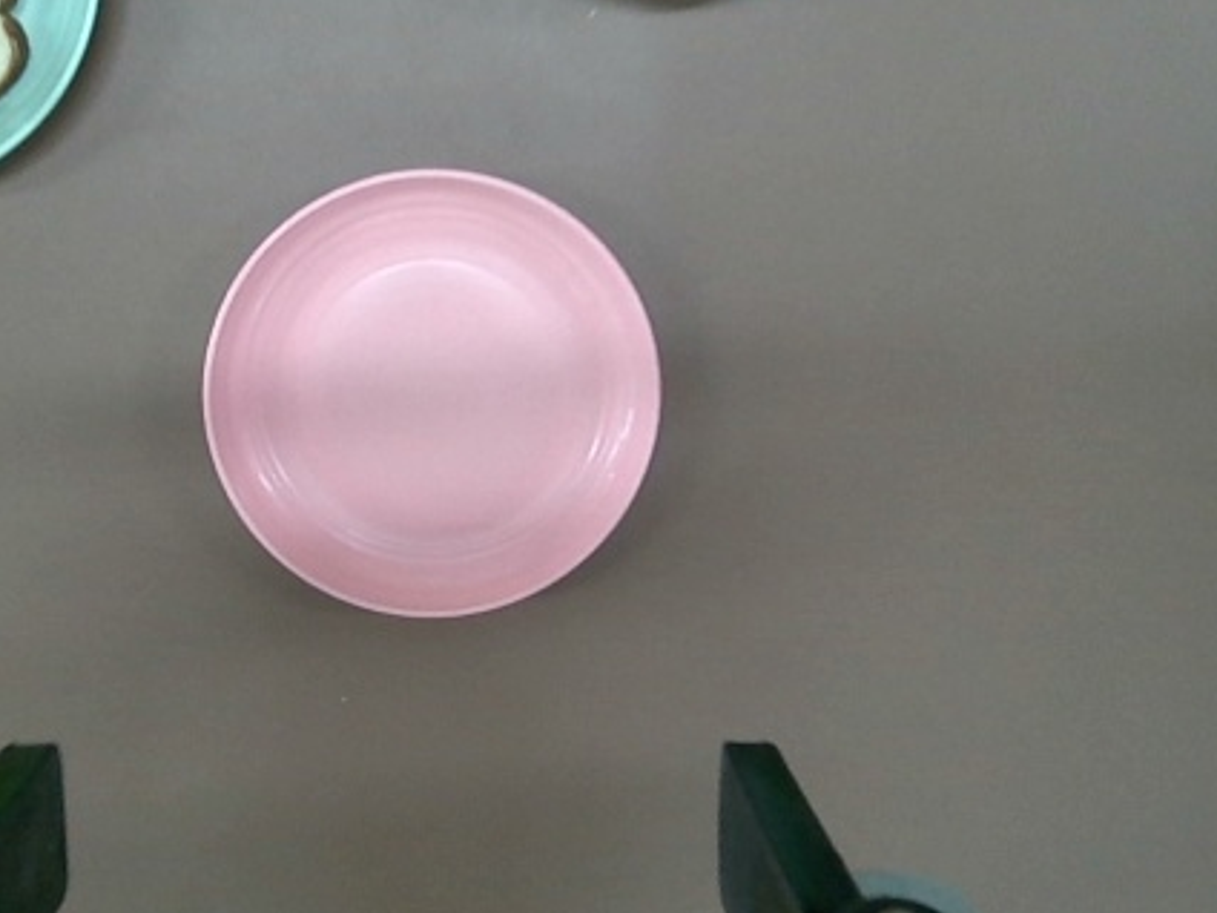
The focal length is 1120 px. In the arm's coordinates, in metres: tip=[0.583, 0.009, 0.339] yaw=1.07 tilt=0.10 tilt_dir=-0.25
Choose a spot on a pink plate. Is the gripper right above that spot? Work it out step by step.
Pink plate: pixel (434, 380)
Where the gripper would land: (423, 349)
Error right in the picture ≈ 0.005 m
Error up in the picture ≈ -0.015 m
Picture right, in the arm's axes = (cos(yaw), sin(yaw)) = (cos(1.07), sin(1.07)) = (0.480, 0.877)
Picture up, in the arm's axes = (-sin(yaw), cos(yaw)) = (-0.877, 0.480)
Move = error right * picture right + error up * picture up = 0.005 * (0.480, 0.877) + (-0.015) * (-0.877, 0.480) = (0.016, -0.003) m
Goal = tip + move = (0.583, 0.009) + (0.016, -0.003) = (0.599, 0.006) m
Length of the move = sqrt(0.016^2 + (-0.003)^2) = 0.016 m
Lined up (within 0.02 m)? 0.016 < 0.02, so yes
